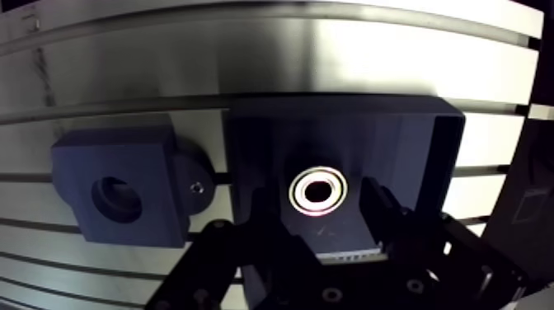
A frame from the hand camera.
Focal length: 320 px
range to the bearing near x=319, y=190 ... 18.3 cm
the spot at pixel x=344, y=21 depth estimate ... 15.0 cm
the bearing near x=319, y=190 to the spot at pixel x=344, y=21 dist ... 9.6 cm
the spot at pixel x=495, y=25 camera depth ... 14.5 cm
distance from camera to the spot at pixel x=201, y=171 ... 18.3 cm
